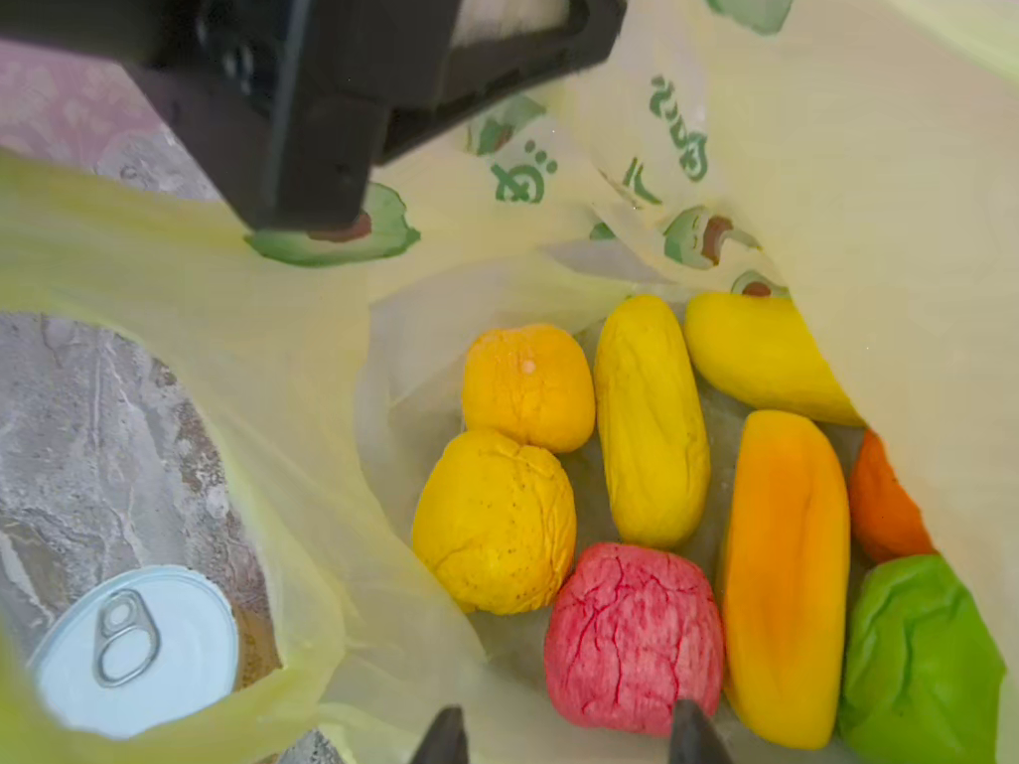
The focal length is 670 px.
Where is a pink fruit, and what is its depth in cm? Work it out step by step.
Pixel: (634, 640)
Endpoints: (548, 628), (724, 651)
Size in the image = sqrt((724 - 548)^2 + (651 - 628)^2) = 177 px
Real size: about 6.3 cm
Distance = focal length * real size / size in the image = 670 * 6.3 / 177 = 23.8 cm
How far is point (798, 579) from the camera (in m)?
0.255
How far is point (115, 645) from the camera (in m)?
0.237
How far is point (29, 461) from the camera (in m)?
0.347
